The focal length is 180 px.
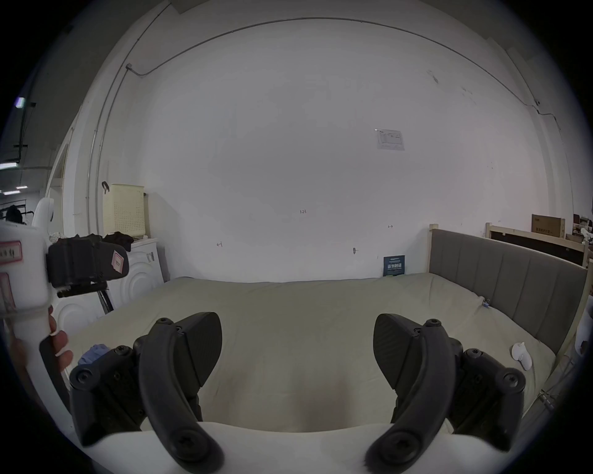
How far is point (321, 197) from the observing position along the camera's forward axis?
1.121 m

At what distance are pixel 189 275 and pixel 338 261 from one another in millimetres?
1209

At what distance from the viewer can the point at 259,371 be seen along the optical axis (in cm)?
41.3

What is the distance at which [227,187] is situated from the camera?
3.833ft

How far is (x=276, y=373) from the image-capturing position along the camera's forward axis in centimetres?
40.5

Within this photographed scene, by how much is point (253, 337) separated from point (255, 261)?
2.240 feet

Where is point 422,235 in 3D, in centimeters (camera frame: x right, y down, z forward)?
(93.1, -1.5, 108.2)

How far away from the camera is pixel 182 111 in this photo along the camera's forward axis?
3.634 feet

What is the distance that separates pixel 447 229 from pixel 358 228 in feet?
2.575

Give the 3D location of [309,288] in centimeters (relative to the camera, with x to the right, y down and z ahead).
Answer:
(7.9, 30.4, 100.9)

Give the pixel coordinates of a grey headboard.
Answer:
[507,282]

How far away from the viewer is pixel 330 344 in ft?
1.703

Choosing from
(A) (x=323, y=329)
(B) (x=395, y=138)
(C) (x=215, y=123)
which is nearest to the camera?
(A) (x=323, y=329)

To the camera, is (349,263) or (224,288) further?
(349,263)

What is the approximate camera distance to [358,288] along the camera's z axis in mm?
952

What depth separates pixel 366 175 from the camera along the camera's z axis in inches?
42.22

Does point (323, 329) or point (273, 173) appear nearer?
point (323, 329)

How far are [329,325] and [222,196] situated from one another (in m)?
1.077
